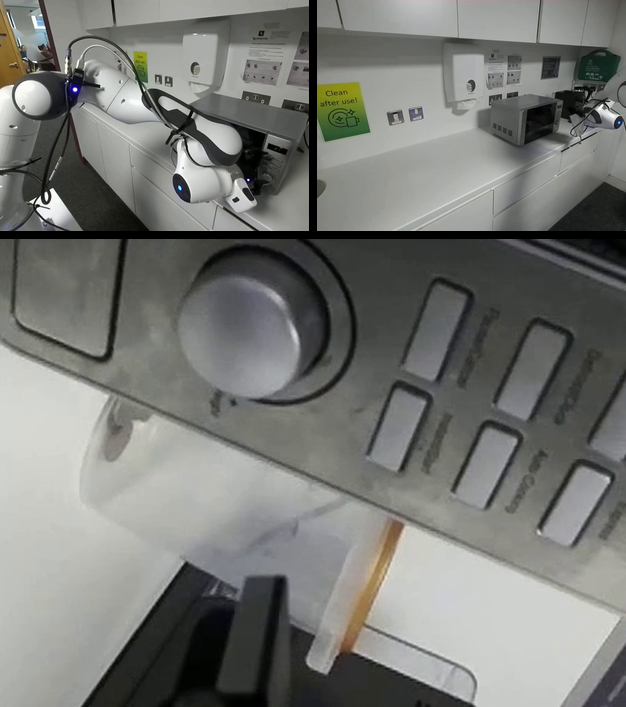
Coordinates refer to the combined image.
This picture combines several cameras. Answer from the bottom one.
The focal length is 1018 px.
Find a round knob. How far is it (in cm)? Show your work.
Location: (254, 324)
Endpoints: (190, 286), (313, 365)
Size in the image = sqrt((313 - 190)**2 + (365 - 286)**2) = 146 px
Real size ~ 3.0 cm
Depth = focal length * real size / size in the image = 1018 * 3.0 / 146 = 20.9 cm
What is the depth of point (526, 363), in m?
0.210
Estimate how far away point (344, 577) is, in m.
0.392
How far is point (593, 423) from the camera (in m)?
0.213
